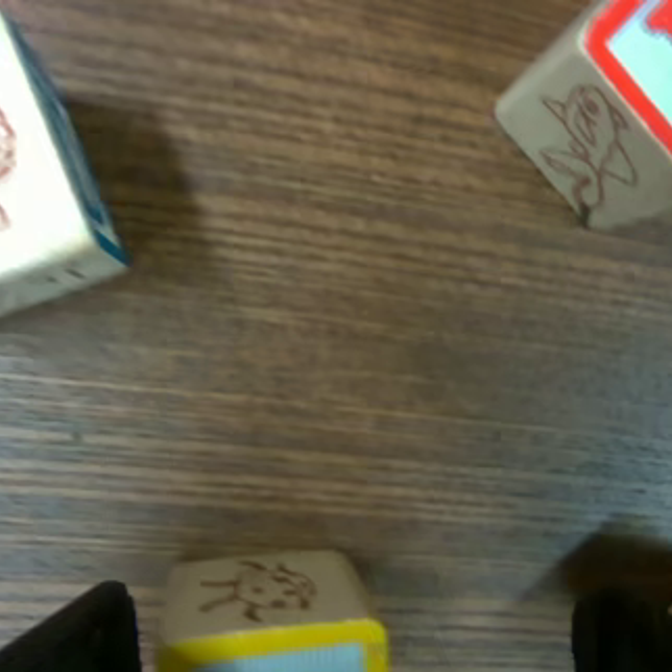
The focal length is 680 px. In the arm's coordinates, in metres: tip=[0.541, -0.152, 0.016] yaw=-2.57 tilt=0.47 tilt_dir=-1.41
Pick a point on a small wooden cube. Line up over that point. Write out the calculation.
Small wooden cube: pixel (272, 639)
Where the gripper would land: (362, 617)
Offset right in the picture: about -0.013 m
Offset up in the picture: about 0.000 m
Picture right, in the arm's axes = (cos(yaw), sin(yaw)) = (cos(-2.57), sin(-2.57)) = (-0.841, -0.541)
Picture up, in the arm's axes = (-sin(yaw), cos(yaw)) = (0.541, -0.841)
Move = offset right * picture right + offset up * picture up = -0.013 * (-0.841, -0.541) + 0.000 * (0.541, -0.841) = (0.011, 0.007) m
New position = tip + move = (0.541, -0.152) + (0.011, 0.007) = (0.552, -0.145) m
Length of the move = sqrt(0.011^2 + 0.007^2) = 0.013 m
Lined up to begin with (within 0.02 m)? 0.013 < 0.02, so yes
